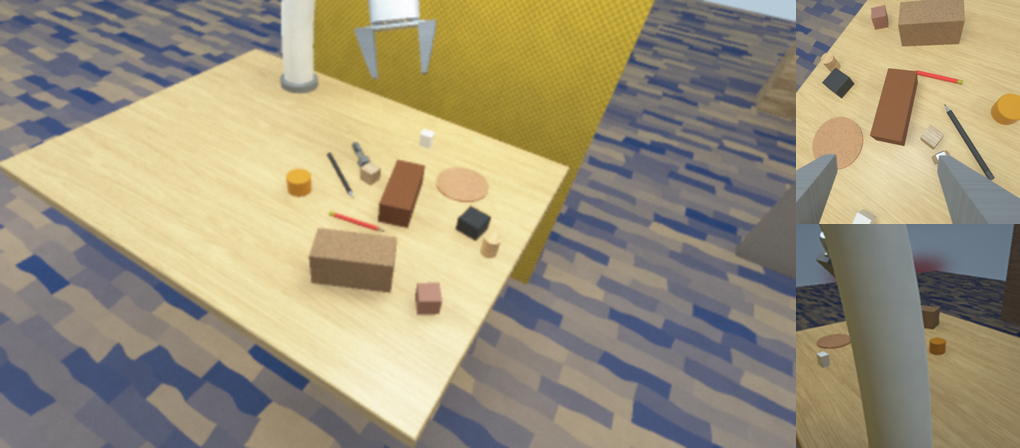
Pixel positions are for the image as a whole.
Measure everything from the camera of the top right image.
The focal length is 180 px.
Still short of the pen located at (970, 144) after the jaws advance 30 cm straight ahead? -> no
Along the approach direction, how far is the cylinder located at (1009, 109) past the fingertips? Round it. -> 15 cm
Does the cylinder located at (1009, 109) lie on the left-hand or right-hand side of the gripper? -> right
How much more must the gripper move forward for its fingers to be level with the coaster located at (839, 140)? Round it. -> 19 cm
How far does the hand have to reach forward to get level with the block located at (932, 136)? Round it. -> 15 cm
